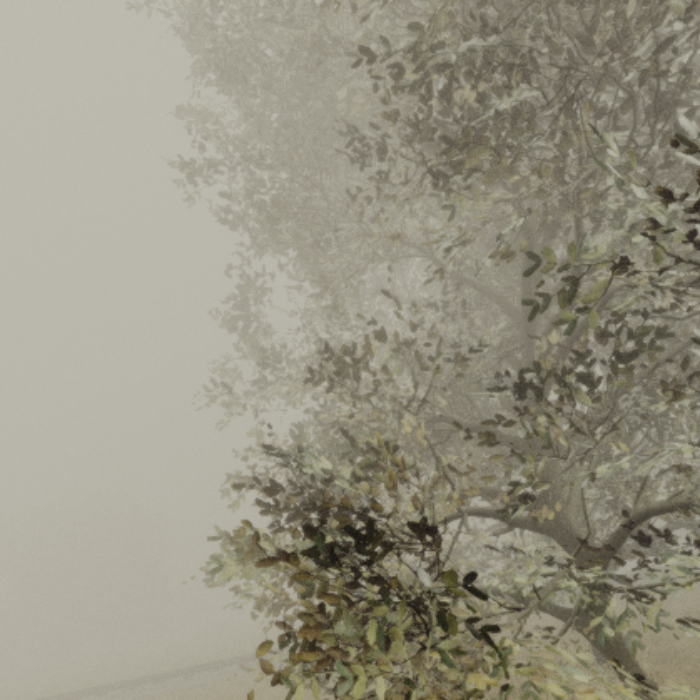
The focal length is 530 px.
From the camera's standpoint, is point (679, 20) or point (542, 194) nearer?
point (679, 20)

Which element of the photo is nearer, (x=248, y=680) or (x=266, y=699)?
(x=266, y=699)

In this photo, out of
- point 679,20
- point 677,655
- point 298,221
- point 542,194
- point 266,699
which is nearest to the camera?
point 679,20

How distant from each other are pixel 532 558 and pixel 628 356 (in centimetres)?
543

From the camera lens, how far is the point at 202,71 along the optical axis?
36.6 ft

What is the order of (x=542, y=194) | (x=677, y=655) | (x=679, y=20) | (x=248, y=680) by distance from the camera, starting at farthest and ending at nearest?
(x=248, y=680) > (x=677, y=655) > (x=542, y=194) > (x=679, y=20)

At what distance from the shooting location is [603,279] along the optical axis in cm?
414

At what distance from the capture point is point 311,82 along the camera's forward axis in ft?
32.2

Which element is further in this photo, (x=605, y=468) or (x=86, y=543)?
(x=86, y=543)

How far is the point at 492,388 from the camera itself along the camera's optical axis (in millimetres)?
5664

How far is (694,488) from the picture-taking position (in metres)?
8.45

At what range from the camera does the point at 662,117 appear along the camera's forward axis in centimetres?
537

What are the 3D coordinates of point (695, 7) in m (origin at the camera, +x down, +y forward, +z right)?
(-2.75, 4.60, 2.82)

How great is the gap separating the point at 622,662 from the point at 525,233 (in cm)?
646

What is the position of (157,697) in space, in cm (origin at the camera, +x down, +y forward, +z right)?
(1379, 1996, -758)

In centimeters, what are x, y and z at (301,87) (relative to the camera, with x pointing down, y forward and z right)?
(-487, 1076, -89)

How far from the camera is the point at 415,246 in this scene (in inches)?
416

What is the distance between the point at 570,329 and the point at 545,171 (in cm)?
164
